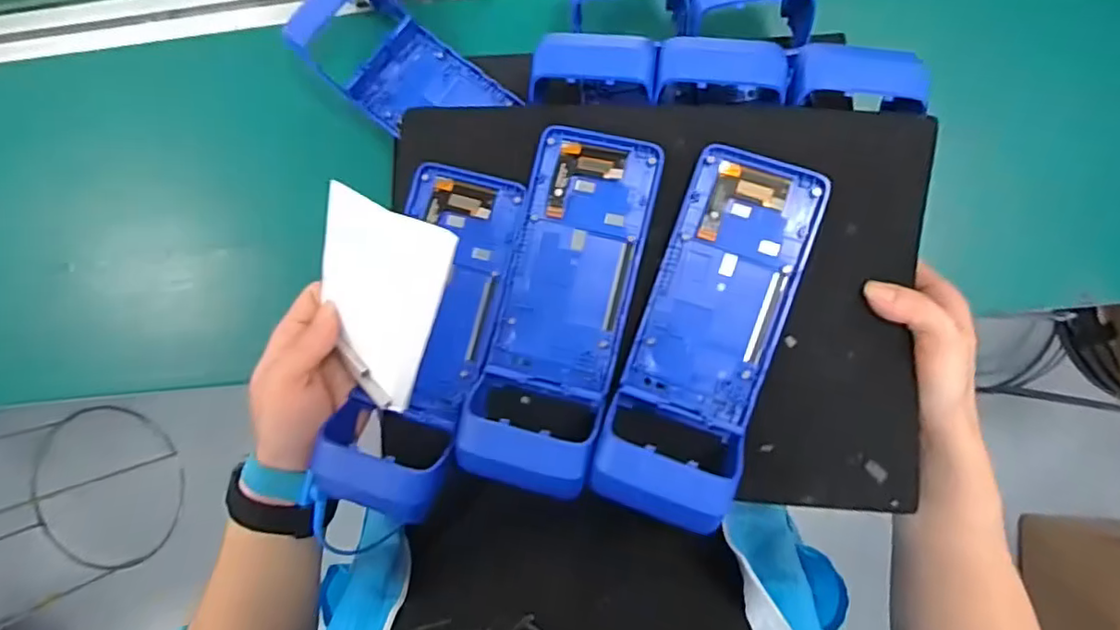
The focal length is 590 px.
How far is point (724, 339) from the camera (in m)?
0.34
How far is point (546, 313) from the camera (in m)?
0.34
